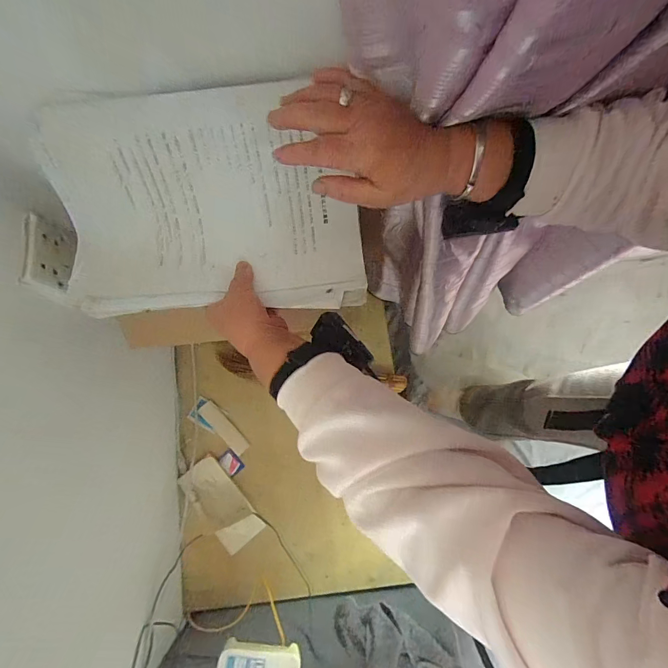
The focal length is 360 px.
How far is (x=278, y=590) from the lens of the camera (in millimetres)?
595

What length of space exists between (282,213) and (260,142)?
0.069m

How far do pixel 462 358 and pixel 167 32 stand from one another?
0.823 meters

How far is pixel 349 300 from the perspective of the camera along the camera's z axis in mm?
374

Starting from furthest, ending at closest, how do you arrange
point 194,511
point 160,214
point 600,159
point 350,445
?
1. point 194,511
2. point 160,214
3. point 600,159
4. point 350,445

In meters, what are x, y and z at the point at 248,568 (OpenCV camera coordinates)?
(-0.145, 0.395, 0.602)

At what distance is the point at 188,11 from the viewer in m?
0.271

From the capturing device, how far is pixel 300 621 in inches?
21.57

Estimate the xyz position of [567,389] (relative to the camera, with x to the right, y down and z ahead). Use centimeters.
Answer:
(37.3, 8.8, 57.0)

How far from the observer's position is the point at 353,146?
25.5cm

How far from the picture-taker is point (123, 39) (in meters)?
0.284

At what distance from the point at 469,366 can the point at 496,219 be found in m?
0.620

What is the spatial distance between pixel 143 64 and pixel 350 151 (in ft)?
0.656

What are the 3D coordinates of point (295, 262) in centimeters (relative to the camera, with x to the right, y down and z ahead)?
(-4.1, -7.7, 38.3)

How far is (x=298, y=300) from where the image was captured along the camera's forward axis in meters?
0.362

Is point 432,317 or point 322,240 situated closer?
point 322,240

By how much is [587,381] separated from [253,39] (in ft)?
1.991

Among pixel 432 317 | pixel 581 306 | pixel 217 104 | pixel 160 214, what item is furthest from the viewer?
pixel 581 306

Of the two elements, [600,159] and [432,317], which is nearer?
[600,159]

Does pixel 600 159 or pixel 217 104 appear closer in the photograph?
pixel 600 159

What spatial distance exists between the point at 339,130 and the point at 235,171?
14.9cm

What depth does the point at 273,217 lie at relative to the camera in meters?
0.384

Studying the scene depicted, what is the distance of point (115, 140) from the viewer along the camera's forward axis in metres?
0.337
